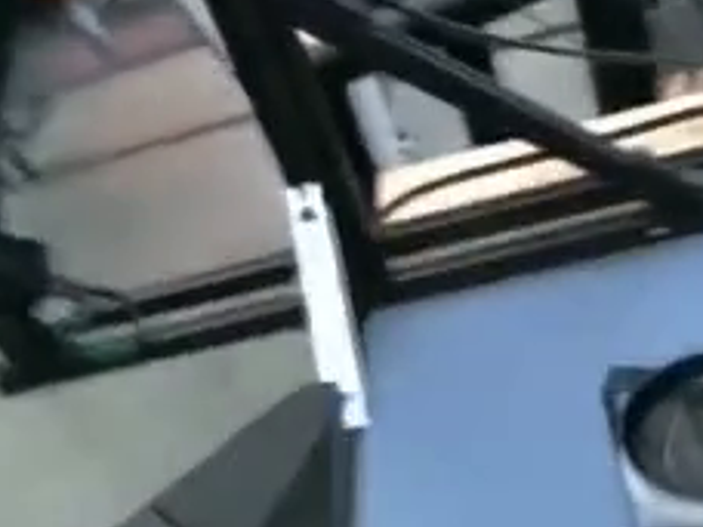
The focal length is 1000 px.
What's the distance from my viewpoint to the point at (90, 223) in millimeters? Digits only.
2710

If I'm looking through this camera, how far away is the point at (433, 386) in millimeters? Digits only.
596

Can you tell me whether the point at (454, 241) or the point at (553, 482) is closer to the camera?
point at (553, 482)

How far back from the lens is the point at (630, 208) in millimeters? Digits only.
659

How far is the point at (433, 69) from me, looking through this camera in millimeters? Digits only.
593

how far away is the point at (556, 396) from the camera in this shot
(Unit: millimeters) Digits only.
556

